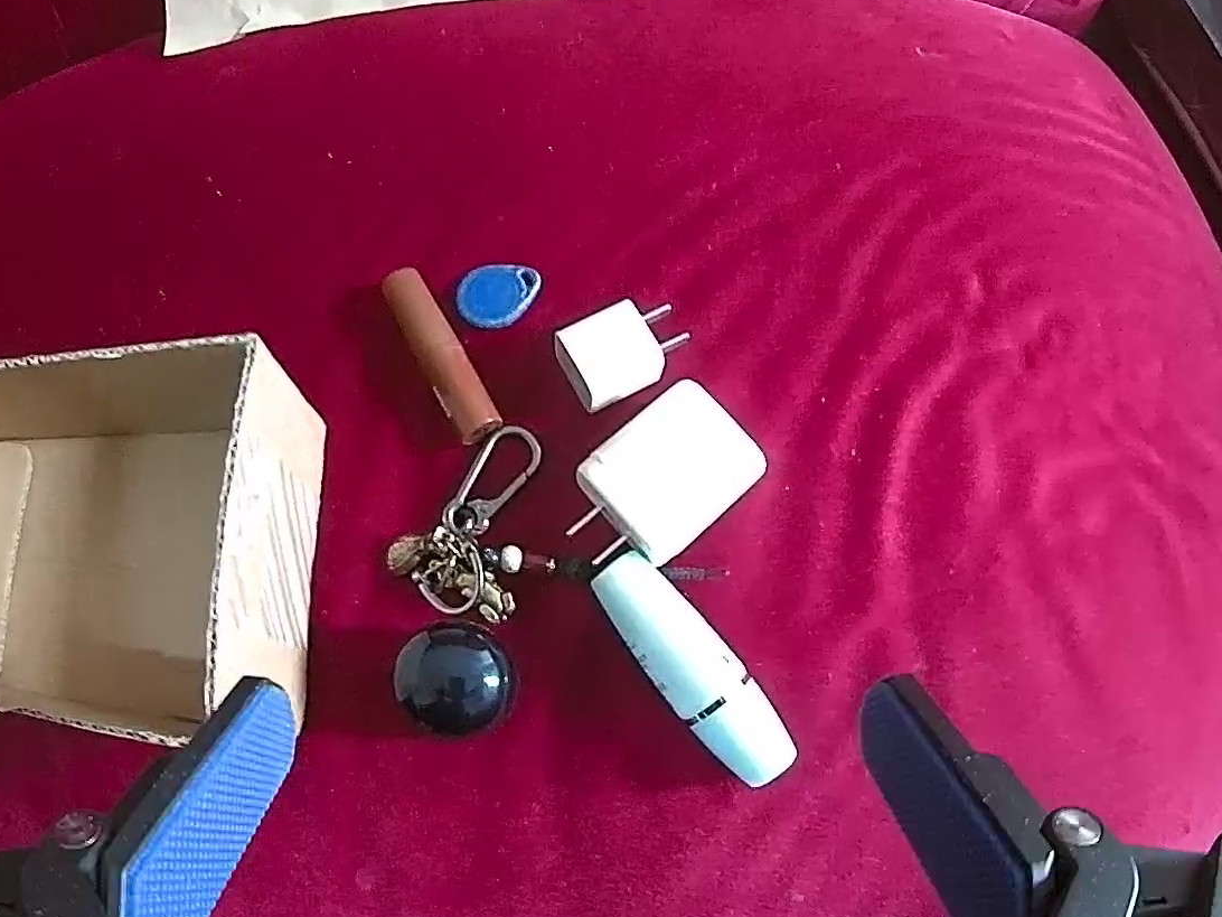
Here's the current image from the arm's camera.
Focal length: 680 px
If the camera were centred on the larger white charger block at <670, 470> and should pan to centre the metal carabiner, which pan direction would be an error, left or right?
Answer: right
If I'm looking into the lens and want the larger white charger block at <670, 470> moved next to the dark glossy ball, do I move it to my right or left?
Answer: right
Would lifting the open brown corrugated cardboard box at <92, 534> straight up in the picture leave it on the right side of the image?
Answer: no
